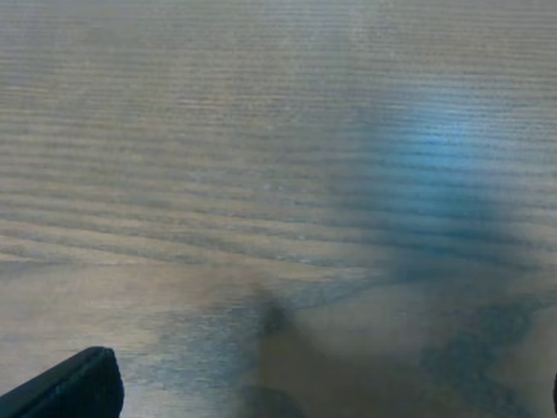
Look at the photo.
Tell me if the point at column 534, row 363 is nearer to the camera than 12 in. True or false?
True.
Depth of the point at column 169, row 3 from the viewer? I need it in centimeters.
26 cm.
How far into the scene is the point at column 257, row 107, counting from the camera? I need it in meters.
0.23 m.
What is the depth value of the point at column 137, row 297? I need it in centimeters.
19 cm.
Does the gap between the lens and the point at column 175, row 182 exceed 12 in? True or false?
False.
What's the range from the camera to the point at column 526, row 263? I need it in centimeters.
18 cm.
